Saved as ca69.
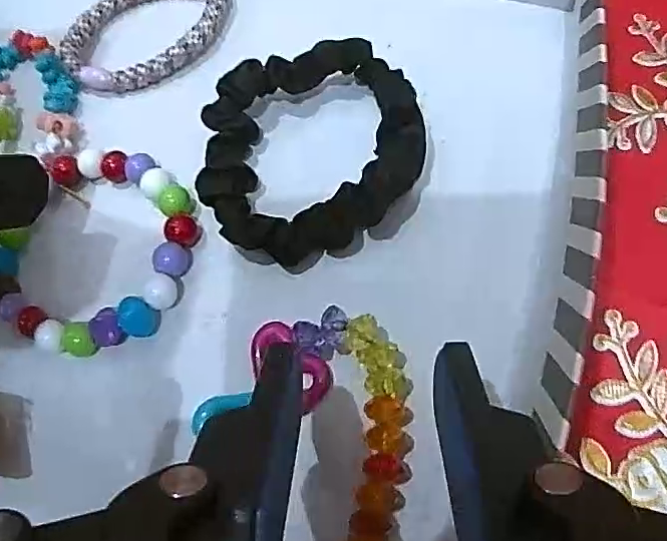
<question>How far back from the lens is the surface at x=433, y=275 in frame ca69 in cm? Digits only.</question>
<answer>15.4</answer>
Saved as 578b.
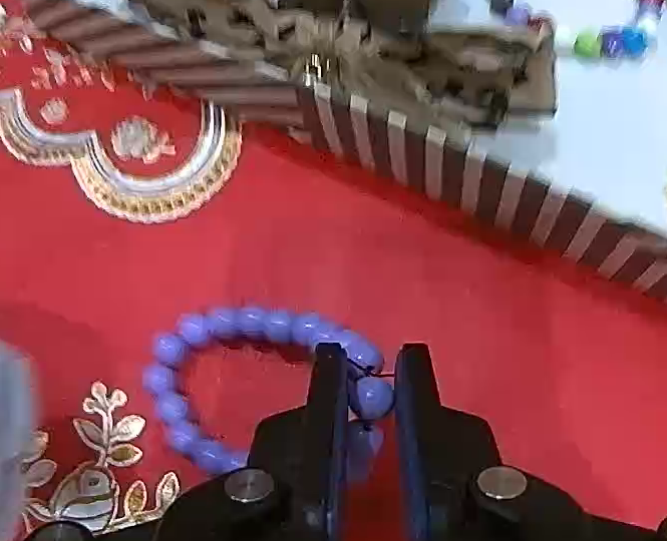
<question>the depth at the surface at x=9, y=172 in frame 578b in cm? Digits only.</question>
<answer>20.9</answer>
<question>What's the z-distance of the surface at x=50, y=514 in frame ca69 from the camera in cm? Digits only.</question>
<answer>14.5</answer>
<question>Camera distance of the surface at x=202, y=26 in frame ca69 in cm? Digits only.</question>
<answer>19.3</answer>
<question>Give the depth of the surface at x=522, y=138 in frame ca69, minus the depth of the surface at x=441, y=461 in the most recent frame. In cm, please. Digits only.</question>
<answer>7.6</answer>
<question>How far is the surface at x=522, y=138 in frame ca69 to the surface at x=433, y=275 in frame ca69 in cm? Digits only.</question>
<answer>4.8</answer>
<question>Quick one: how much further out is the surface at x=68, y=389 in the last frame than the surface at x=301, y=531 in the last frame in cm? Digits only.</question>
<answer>9.7</answer>
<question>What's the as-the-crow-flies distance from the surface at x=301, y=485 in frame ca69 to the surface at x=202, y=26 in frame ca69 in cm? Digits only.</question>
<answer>14.7</answer>
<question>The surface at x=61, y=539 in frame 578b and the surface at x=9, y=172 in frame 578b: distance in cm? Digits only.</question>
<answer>17.8</answer>
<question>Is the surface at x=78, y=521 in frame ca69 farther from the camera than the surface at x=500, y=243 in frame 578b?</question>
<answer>No</answer>
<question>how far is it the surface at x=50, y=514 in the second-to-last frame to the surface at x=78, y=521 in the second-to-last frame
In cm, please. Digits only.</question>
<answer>8.5</answer>
